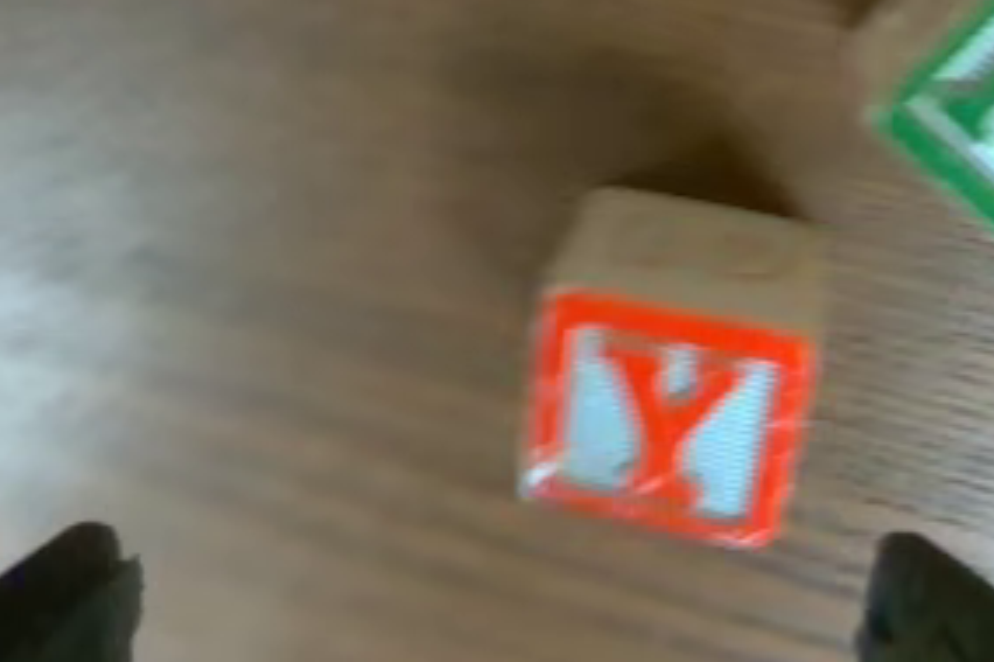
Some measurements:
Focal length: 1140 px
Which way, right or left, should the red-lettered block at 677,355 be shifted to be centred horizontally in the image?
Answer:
Left.
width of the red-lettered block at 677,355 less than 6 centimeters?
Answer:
Yes.
